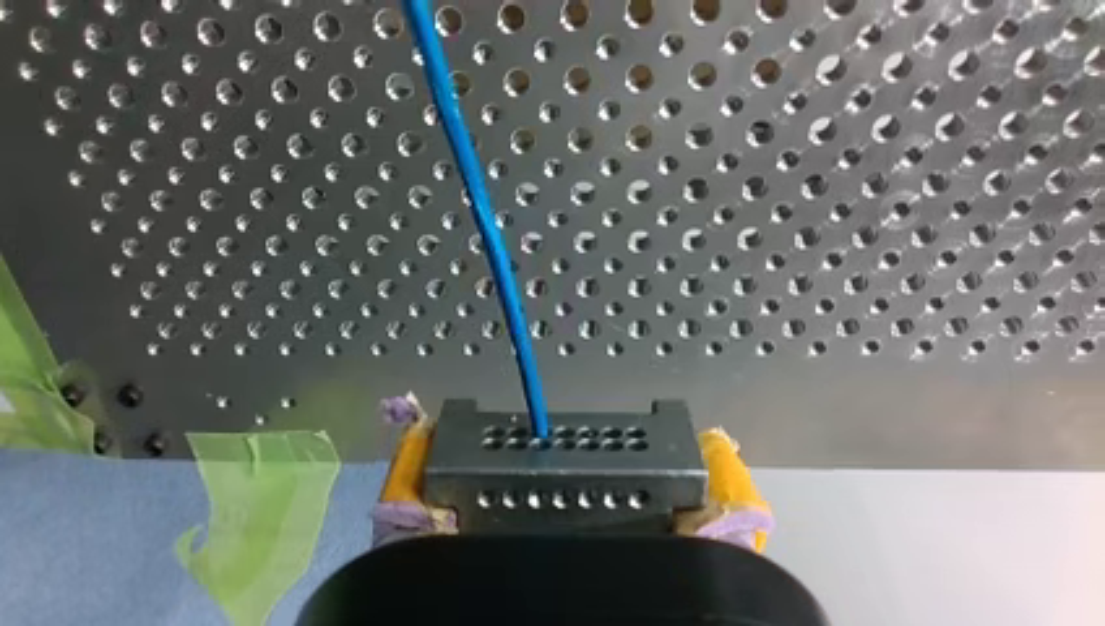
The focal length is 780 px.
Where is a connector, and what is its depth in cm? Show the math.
Pixel: (561, 452)
Opposite edges: (426, 465), (705, 468)
Apparent span = √((705 − 426)² + (468 − 465)²) = 279 px
True span ≈ 4.5 cm
Distance from the camera = focal length × true span / apparent span = 780 × 4.5 / 279 = 12.6 cm
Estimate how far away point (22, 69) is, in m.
0.27
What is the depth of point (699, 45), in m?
0.25
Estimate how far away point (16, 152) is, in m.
0.29
